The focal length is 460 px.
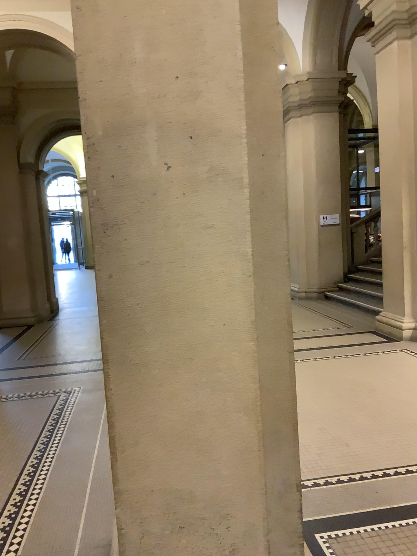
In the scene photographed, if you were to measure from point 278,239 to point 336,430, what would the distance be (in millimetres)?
2399

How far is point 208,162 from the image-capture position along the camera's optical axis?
5.08ft

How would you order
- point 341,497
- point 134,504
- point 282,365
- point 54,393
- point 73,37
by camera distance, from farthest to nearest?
point 54,393 > point 341,497 > point 282,365 > point 134,504 > point 73,37

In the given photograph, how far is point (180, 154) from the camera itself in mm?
1532

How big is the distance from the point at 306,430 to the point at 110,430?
2.46 metres

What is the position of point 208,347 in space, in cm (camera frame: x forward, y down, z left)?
(160, 26, 0)

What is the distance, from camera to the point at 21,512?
276 centimetres

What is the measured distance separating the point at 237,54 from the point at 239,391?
1.16 m

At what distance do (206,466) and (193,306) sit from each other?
57 centimetres

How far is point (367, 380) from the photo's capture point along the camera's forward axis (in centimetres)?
456

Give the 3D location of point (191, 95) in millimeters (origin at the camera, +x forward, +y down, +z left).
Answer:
(1522, -579, 54)

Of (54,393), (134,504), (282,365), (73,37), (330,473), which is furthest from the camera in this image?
(54,393)

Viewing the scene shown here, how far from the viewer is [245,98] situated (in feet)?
5.49

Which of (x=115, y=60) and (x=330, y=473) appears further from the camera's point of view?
(x=330, y=473)

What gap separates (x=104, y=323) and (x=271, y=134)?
0.92 metres

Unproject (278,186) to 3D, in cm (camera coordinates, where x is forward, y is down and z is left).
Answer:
(174, -32, -26)

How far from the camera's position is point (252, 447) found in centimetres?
165

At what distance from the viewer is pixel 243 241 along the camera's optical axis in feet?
5.21

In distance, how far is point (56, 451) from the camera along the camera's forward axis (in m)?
3.54

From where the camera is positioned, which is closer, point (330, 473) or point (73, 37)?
point (73, 37)

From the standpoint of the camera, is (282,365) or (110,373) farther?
(282,365)

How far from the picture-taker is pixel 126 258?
154cm

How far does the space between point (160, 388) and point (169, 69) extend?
3.49ft
